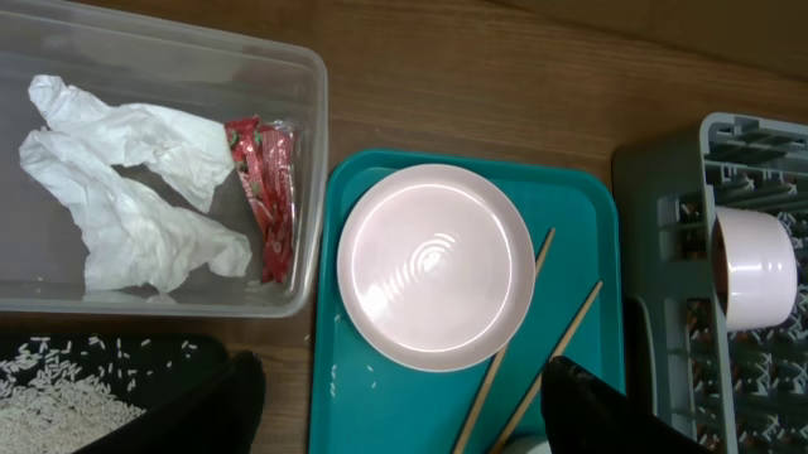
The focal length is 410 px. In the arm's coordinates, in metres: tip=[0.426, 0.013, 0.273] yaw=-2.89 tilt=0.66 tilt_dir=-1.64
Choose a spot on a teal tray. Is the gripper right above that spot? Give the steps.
Teal tray: pixel (394, 416)
Spot straight below the gripper: (326, 316)
Error right in the picture ≈ 0.063 m
Error up in the picture ≈ -0.087 m
Picture right, in the arm's axes = (cos(yaw), sin(yaw)) = (cos(-2.89), sin(-2.89)) = (-0.969, -0.249)
Picture up, in the arm's axes = (-sin(yaw), cos(yaw)) = (0.249, -0.969)
Move = error right × picture right + error up × picture up = 0.063 × (-0.969, -0.249) + (-0.087) × (0.249, -0.969) = (-0.083, 0.069) m
Target = tip + move = (0.426, 0.013) + (-0.083, 0.069) = (0.343, 0.082) m
Length of the move = √((-0.083)² + 0.069²) = 0.108 m
Lined up (within 0.02 m)? 0.108 ≥ 0.02, so no
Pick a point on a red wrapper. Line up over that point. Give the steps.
Red wrapper: pixel (261, 143)
Spot straight below the gripper: (326, 316)
Error right in the picture ≈ -0.060 m
Error up in the picture ≈ 0.140 m
Picture right, in the arm's axes = (cos(yaw), sin(yaw)) = (cos(-2.89), sin(-2.89)) = (-0.969, -0.249)
Picture up, in the arm's axes = (-sin(yaw), cos(yaw)) = (0.249, -0.969)
Move = error right × picture right + error up × picture up = -0.060 × (-0.969, -0.249) + 0.140 × (0.249, -0.969) = (0.093, -0.121) m
Target = tip + move = (0.426, 0.013) + (0.093, -0.121) = (0.519, -0.108) m
Length of the move = √(0.093² + (-0.121)²) = 0.153 m
Lined up before the move (within 0.02 m)? 0.153 ≥ 0.02, so no
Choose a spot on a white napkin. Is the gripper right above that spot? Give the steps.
White napkin: pixel (135, 134)
Spot straight below the gripper: (326, 316)
Error right in the picture ≈ -0.153 m
Error up in the picture ≈ 0.137 m
Picture right, in the arm's axes = (cos(yaw), sin(yaw)) = (cos(-2.89), sin(-2.89)) = (-0.969, -0.249)
Picture up, in the arm's axes = (-sin(yaw), cos(yaw)) = (0.249, -0.969)
Move = error right × picture right + error up × picture up = -0.153 × (-0.969, -0.249) + 0.137 × (0.249, -0.969) = (0.182, -0.095) m
Target = tip + move = (0.426, 0.013) + (0.182, -0.095) = (0.608, -0.082) m
Length of the move = √(0.182² + (-0.095)²) = 0.205 m
Lined up (within 0.02 m)? 0.205 ≥ 0.02, so no
